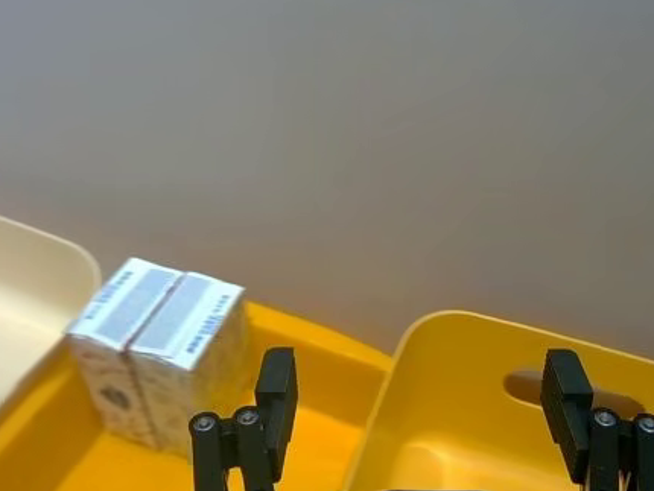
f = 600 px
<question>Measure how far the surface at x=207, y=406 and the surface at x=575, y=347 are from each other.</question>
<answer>0.203 m</answer>
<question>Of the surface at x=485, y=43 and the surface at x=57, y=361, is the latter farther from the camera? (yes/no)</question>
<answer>yes</answer>
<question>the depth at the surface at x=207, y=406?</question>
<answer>0.337 m</answer>
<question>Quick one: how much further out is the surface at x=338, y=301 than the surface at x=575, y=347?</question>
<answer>0.073 m</answer>
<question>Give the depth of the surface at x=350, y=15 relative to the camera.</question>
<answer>0.263 m</answer>
